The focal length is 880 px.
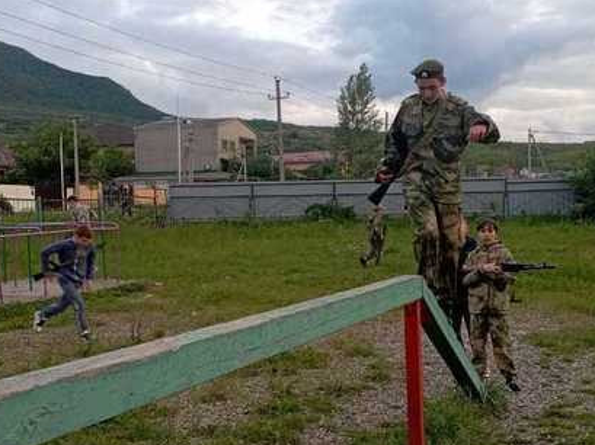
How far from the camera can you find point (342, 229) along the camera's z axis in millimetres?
27168

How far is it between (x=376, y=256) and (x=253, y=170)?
191 feet

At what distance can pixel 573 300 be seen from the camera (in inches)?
437

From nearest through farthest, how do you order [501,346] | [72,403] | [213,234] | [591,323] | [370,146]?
[72,403]
[501,346]
[591,323]
[213,234]
[370,146]

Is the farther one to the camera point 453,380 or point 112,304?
point 112,304

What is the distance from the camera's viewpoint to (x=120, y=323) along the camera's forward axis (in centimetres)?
995

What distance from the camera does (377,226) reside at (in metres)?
15.7

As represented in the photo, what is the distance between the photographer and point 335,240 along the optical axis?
74.8 ft

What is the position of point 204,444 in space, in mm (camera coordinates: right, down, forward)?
(-527, 1257, 4934)

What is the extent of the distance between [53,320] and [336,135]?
60.1 m

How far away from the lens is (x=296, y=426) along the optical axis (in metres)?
5.31

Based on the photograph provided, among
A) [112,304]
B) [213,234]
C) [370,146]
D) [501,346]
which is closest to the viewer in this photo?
[501,346]

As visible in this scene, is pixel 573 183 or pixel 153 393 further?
pixel 573 183

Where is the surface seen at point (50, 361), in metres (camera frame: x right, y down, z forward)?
(-2.11, 1.18, 7.43)

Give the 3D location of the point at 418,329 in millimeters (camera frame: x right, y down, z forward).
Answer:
(619, 548, 4483)

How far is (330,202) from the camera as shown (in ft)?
102

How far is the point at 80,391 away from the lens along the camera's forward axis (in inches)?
81.2

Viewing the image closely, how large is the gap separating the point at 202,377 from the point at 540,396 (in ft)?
13.5

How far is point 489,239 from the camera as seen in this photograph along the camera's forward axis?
20.3 ft

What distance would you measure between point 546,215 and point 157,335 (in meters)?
22.6

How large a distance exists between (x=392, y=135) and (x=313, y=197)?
24.9 metres

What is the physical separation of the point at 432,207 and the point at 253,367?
80.6 inches

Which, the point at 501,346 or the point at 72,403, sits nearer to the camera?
the point at 72,403
